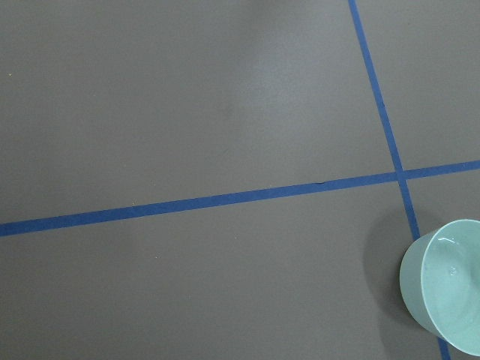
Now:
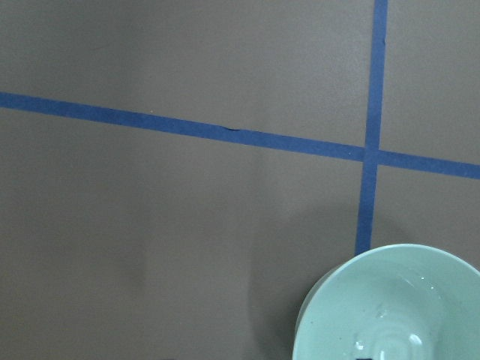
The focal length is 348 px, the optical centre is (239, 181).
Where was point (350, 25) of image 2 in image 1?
[362, 100]
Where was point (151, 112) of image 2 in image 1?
[270, 186]
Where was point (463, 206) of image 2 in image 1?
[456, 190]
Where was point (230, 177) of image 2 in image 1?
[331, 213]
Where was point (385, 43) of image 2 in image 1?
[384, 106]
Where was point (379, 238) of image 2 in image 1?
[422, 223]
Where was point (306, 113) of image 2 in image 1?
[358, 160]
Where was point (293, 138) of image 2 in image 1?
[356, 178]
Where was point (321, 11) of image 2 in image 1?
[343, 95]
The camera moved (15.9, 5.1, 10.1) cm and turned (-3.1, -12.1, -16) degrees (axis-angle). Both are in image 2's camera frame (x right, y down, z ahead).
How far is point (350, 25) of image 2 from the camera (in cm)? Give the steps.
Same point in image 1: (362, 100)
Lens distortion: small
Corrected for the turn = (362, 100) rotated by (3.1, 12.1, 16) degrees = (478, 123)
Parallax in x = 478 - 350 = 128 px
Pixels from centre = 478 - 239 = 239 px
Depth = (focal length * move right - pixels from centre * move ahead) / parallax = (348 * 15.9 - 239 * 10.1) / 128 = (5533.2 - 2413.9) / 128 = 3119.3 / 128 = 24.4 cm
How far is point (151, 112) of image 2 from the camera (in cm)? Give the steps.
Same point in image 1: (270, 186)
Lens distortion: small
Corrected for the turn = (270, 186) rotated by (3.1, 12.1, 16) degrees = (346, 186)
Parallax in x = 346 - 151 = 195 px
Pixels from centre = 346 - 239 = 107 px
Depth = (focal length * move right - pixels from centre * move ahead) / parallax = (348 * 15.9 - 107 * 10.1) / 195 = (5533.2 - 1080.7) / 195 = 4452.5 / 195 = 22.8 cm
